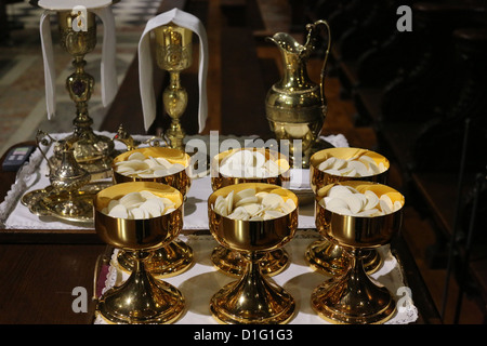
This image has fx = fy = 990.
Please report the distance between the lens and the brass pitcher seen at (298, 95). Give it in feet. No need to be exact. 5 ft
depth of the surface at (485, 133) relative to the gold chalice bowl seen at (140, 244), how much more
Give it in feet. No need to be exact. 3 ft
Say which is more distant from the camera: the surface at (396, 291) or the decorative metal base seen at (64, 202). the decorative metal base seen at (64, 202)
The polished brass vessel seen at (80, 95) — depth? Give it in feet. No need to be exact. 6 ft
How much distance separates the camera from the white cloth seen at (149, 67)? Give it in feet. No need to be exact. 5 ft
Camera distance of the surface at (37, 243)? Give it in feet. No need to be exact. 5 ft
Not the pixel distance, the real one: how far is the decorative metal base seen at (64, 202) from the white cloth seen at (149, 67)? Give it in feet. No need to be exact. 1 ft
